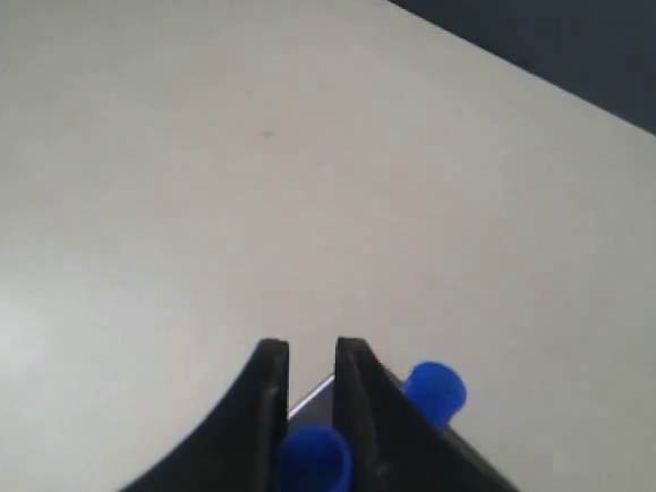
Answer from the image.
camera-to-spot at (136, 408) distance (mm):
233
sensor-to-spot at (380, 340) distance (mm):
262
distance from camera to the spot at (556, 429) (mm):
241
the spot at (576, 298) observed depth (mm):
286
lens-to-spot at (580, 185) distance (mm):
343
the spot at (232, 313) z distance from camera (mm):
267
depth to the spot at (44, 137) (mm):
340
